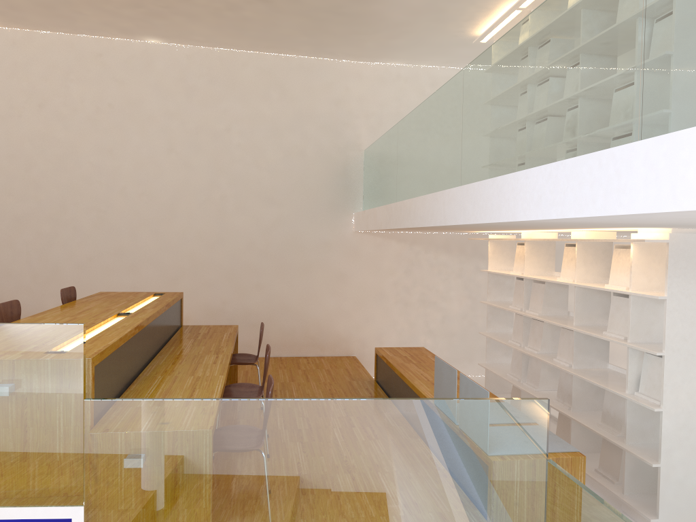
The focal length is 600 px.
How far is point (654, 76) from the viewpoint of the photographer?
6.35 ft

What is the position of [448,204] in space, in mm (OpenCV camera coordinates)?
(617, -343, 3683)

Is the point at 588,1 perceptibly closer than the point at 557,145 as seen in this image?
Yes

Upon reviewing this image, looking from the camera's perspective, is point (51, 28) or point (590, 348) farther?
point (51, 28)

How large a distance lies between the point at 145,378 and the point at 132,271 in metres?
3.75

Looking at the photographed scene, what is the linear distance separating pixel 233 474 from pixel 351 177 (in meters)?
5.22

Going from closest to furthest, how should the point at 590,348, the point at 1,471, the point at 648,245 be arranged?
the point at 1,471 → the point at 648,245 → the point at 590,348

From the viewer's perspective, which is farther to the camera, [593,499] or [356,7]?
[356,7]

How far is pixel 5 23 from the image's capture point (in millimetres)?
6636

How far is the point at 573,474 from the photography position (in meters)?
3.16

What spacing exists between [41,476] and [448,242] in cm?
580

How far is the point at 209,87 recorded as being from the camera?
7106mm

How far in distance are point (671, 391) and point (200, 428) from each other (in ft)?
8.86

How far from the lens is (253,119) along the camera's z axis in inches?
283

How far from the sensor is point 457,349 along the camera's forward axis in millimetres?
7677

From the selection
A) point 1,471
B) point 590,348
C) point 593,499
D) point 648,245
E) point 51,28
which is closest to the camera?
point 593,499

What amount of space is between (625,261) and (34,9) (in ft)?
20.1

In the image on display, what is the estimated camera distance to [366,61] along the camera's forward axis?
24.0ft

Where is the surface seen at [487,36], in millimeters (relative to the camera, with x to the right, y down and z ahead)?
(1416, -2277, 6110)

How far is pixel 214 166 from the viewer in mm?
7152

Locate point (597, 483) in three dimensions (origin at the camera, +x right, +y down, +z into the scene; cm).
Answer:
(180, 161, 435)

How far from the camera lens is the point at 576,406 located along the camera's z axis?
4611mm

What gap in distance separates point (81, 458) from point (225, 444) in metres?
0.60
